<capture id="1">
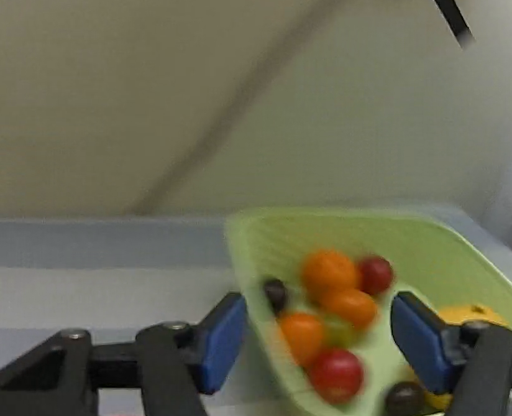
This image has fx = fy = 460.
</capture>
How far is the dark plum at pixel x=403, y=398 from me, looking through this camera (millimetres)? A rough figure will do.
209 mm
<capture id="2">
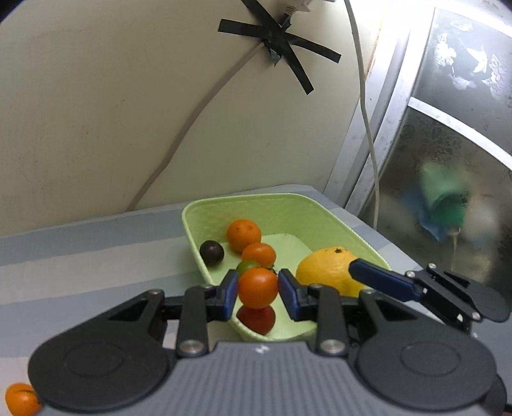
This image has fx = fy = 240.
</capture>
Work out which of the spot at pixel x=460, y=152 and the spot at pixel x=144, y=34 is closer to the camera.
the spot at pixel x=144, y=34
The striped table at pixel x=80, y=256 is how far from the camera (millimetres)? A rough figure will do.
205 mm
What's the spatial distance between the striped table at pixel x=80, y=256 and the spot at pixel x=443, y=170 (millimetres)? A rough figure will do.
617 mm
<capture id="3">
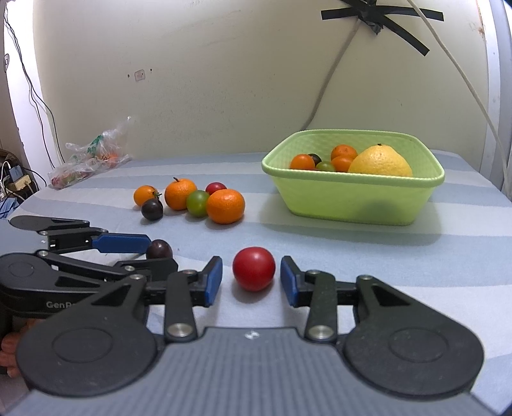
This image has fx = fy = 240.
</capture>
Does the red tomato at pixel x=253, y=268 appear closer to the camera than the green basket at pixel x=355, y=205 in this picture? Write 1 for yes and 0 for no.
1
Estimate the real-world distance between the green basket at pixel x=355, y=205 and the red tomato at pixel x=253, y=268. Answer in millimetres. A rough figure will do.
110 mm
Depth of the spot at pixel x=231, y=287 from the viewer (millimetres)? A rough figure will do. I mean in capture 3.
167 mm
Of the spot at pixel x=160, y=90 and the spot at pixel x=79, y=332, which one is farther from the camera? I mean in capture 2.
the spot at pixel x=160, y=90
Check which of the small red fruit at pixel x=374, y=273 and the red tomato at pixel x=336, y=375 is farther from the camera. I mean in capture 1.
the small red fruit
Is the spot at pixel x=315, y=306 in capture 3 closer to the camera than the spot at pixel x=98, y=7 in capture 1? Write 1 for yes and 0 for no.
1
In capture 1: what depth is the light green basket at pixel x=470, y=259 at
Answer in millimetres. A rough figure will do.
308 mm
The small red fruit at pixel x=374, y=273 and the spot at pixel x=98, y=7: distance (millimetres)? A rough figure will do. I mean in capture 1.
265 mm
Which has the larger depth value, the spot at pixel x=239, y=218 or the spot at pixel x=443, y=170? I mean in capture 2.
the spot at pixel x=443, y=170
